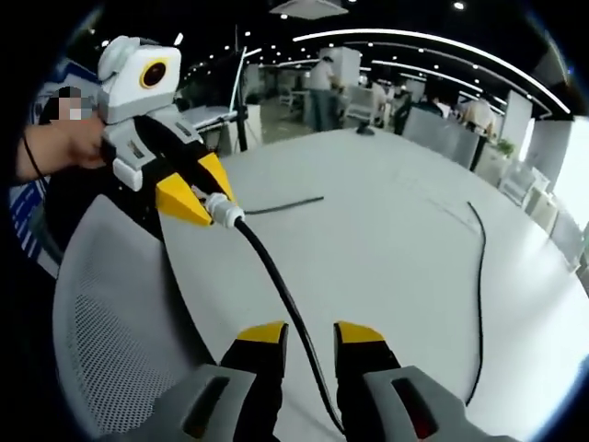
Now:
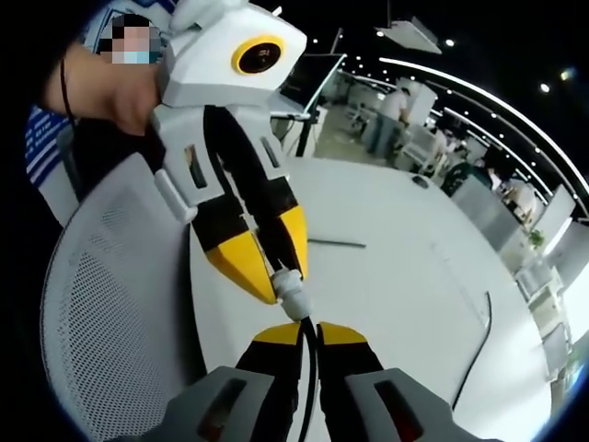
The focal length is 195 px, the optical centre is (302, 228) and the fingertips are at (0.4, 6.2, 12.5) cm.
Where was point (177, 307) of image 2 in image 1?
[171, 307]
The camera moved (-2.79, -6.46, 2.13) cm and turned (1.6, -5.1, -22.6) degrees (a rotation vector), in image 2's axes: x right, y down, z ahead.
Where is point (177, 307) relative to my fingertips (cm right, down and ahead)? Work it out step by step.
Match in image 1: (171, 307)
Lens distortion: too large to triangulate
Depth by eye ≈ 22.0 cm
Right of the camera ≈ -18.0 cm
Down from the camera ≈ 11.1 cm
From the fingertips = (right, down, depth) - fingertips = (-18.0, 11.1, 22.0) - (0.4, 6.2, 12.5) = (-18.4, 4.9, 9.5) cm
Is that point where the fingertips would close? no
